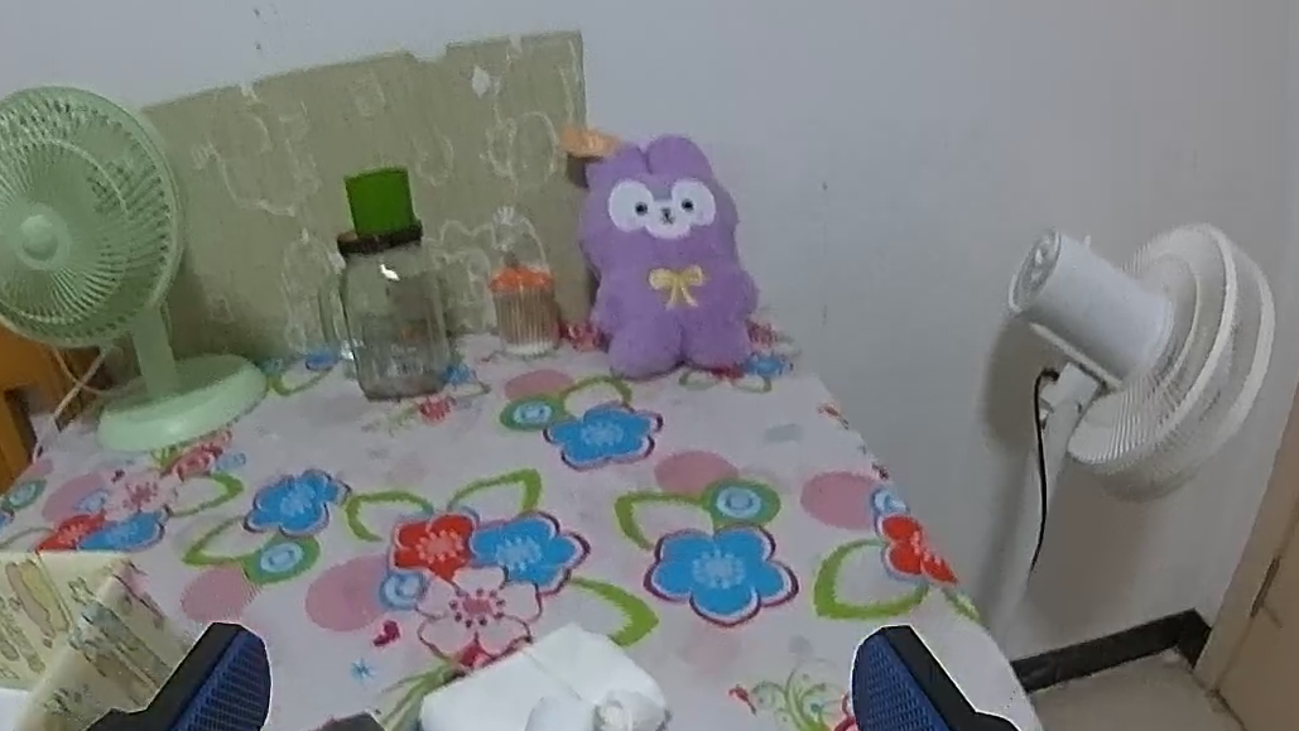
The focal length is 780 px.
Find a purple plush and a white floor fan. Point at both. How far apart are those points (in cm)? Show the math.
Purple plush: pixel (674, 298), depth ≈ 60.8 cm
White floor fan: pixel (1165, 337), depth ≈ 55.5 cm
Gap across the image ≈ 46.9 cm
Depth gap = 60.8 - 55.5 = 5.3 cm
Total distance = √(gap across the image² + depth gap²) = √(46.9² + 5.3²) = 47.2 cm
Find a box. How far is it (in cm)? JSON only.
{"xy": [29, 634], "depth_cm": 30.9}
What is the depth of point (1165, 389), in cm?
53.9
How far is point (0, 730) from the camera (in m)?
0.307
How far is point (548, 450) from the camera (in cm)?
53.9
